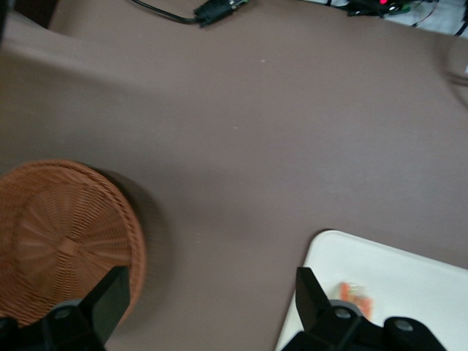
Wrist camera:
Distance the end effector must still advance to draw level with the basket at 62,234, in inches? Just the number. 12
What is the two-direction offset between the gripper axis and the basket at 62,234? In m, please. left by 0.28 and down by 0.09
